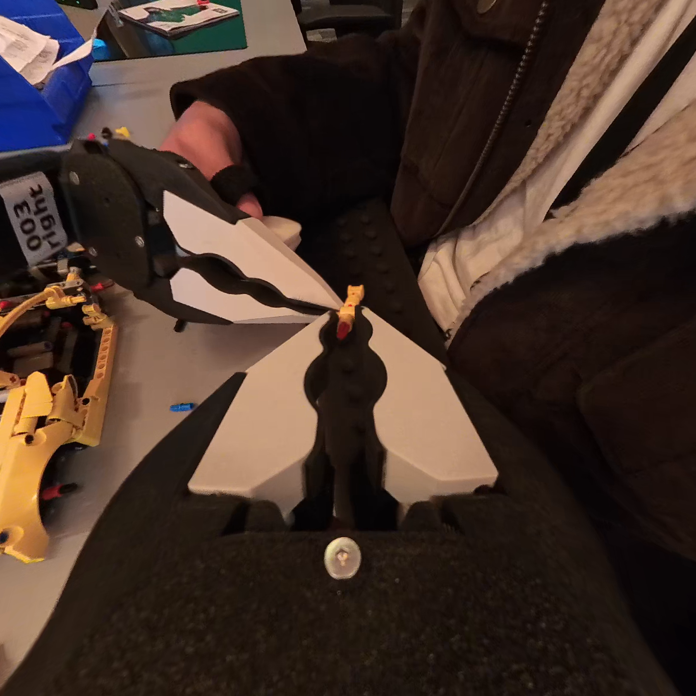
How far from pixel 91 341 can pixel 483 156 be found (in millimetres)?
320

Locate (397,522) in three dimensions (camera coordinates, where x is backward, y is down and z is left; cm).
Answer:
(-17.5, 9.6, -2.7)

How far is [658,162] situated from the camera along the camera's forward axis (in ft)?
0.345

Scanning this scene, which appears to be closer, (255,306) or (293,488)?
(293,488)

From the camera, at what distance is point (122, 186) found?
152 mm

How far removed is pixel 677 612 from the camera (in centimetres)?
18.4

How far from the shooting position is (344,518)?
0.184m

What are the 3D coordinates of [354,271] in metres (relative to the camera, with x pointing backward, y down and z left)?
(-0.266, -0.066, -0.006)

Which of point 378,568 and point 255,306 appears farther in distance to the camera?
point 255,306

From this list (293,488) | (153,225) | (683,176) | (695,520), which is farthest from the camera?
(153,225)

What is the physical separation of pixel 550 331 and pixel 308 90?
0.815ft

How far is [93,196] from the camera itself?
0.532ft

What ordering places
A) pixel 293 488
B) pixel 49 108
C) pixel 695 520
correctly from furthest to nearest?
pixel 49 108
pixel 695 520
pixel 293 488

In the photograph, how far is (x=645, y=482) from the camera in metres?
0.141

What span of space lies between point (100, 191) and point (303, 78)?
0.176m

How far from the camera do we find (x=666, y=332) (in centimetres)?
12.8

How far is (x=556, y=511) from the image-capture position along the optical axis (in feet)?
0.199

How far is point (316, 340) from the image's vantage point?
0.110 m

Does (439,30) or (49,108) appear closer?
(439,30)

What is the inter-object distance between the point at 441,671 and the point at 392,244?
27.7 cm

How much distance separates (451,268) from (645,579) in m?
0.247

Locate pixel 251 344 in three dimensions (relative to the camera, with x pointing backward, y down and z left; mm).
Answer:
(-256, -3, 79)

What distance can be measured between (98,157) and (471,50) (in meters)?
0.212
